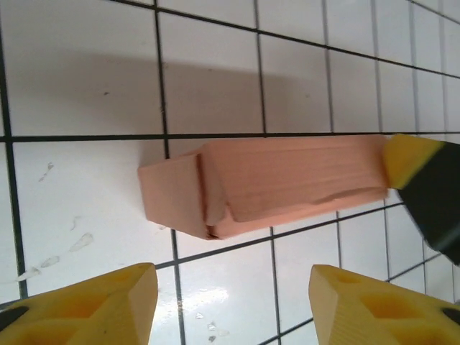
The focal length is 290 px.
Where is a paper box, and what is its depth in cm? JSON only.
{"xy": [228, 188], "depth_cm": 12.2}
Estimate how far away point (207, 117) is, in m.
0.243
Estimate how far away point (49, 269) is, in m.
0.182
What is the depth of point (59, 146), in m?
0.185
